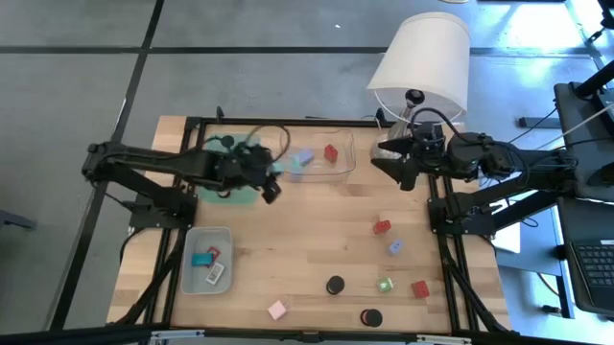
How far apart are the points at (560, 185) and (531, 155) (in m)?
0.152
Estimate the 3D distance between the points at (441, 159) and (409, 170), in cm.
9.0
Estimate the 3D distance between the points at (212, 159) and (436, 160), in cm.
48.1
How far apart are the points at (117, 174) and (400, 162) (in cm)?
65.6
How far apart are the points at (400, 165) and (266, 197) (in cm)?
34.3
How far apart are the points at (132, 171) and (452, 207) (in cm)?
89.9
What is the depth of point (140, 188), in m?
0.806
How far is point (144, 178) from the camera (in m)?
0.819
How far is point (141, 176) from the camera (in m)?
0.810
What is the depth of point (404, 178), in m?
0.615
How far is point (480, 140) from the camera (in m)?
0.561
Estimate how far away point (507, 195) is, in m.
0.820
